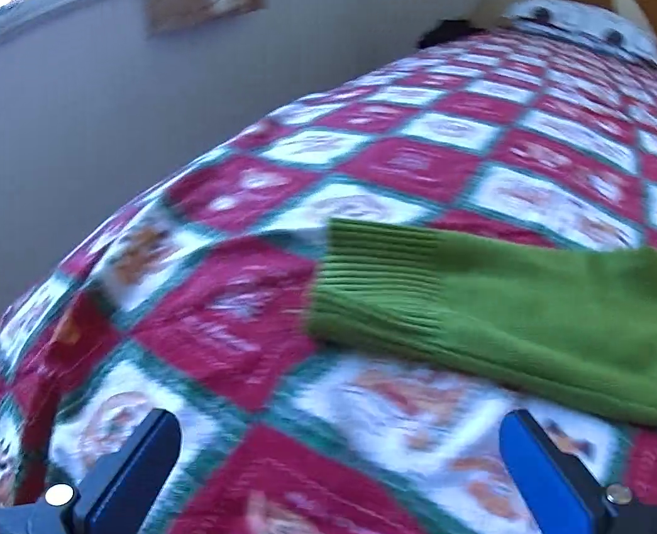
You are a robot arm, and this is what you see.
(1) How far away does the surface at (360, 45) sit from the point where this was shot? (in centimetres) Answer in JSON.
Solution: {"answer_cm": 160.3}
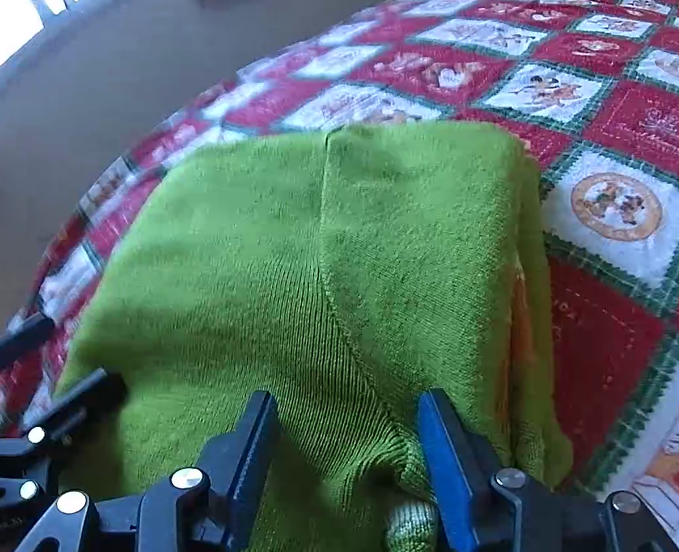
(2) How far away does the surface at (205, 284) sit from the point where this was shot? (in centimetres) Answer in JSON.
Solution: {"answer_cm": 15.7}
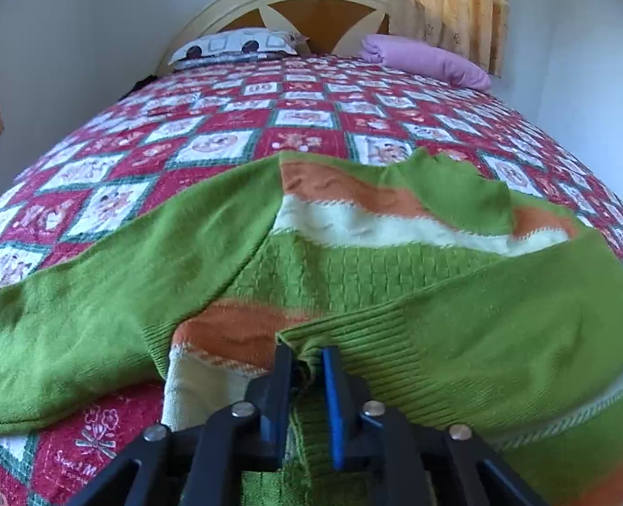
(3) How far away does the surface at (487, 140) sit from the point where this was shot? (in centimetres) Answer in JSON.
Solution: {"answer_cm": 40.4}
